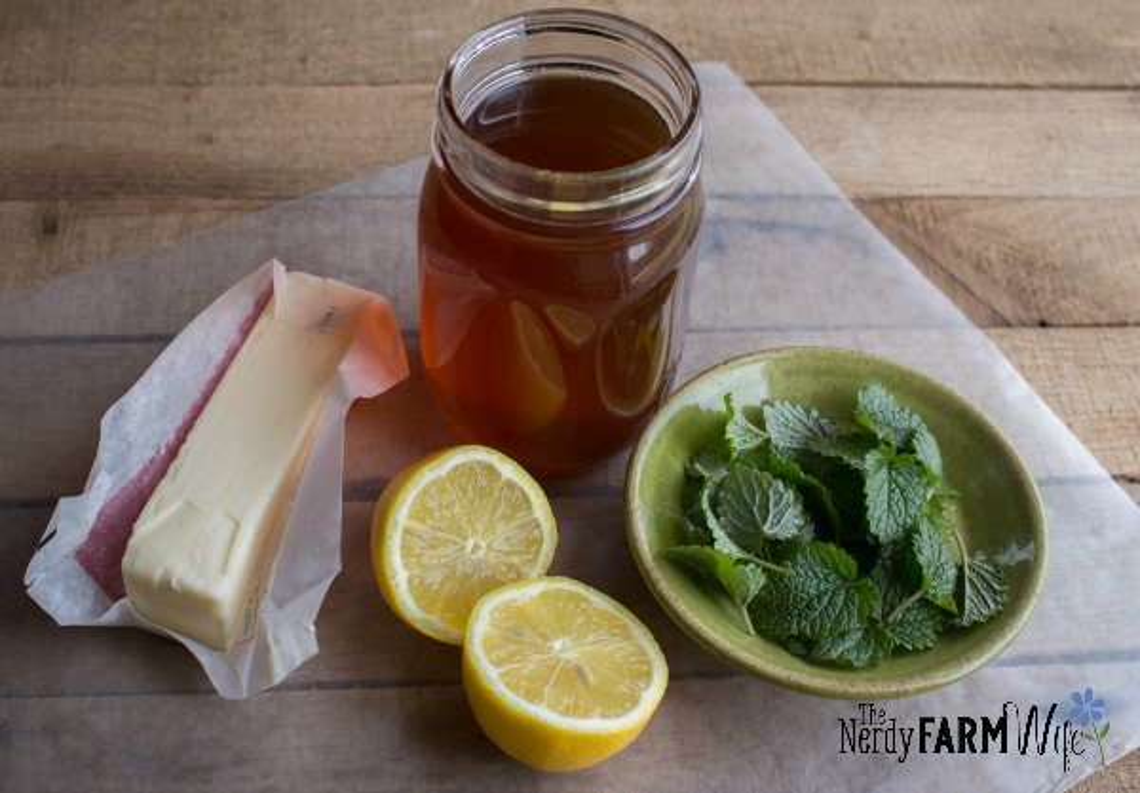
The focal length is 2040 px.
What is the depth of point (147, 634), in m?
0.576
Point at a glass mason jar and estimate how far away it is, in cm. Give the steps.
Position in the image: (559, 234)
Endpoints: (536, 470), (578, 10)
Size in the image = √((578 - 536)² + (470 - 10)²) = 462 px
True size ≈ 13.0 cm
Distance from the camera = focal length · true size / size in the image = 2040 · 13.0 / 462 = 57.4 cm
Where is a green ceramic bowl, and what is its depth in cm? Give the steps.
Position in the image: (835, 394)
Endpoints: (629, 466), (1044, 561)
Size in the image = √((1044 - 629)² + (561 - 466)²) = 426 px
True size ≈ 12.4 cm
Distance from the camera = focal length · true size / size in the image = 2040 · 12.4 / 426 = 59.4 cm
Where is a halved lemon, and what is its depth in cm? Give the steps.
Position in the image: (559, 674)
Endpoints: (468, 624), (648, 719)
Size in the image = √((648 - 468)² + (719 - 624)²) = 204 px
True size ≈ 5.4 cm
Distance from the camera = focal length · true size / size in the image = 2040 · 5.4 / 204 = 54.0 cm
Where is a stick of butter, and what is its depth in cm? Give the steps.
Position in the image: (232, 483)
Endpoints: (168, 628), (320, 282)
Size in the image = √((320 - 168)² + (628 - 282)²) = 378 px
True size ≈ 10.7 cm
Distance from the camera = focal length · true size / size in the image = 2040 · 10.7 / 378 = 57.7 cm
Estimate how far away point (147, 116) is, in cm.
71.2
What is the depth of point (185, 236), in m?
0.677
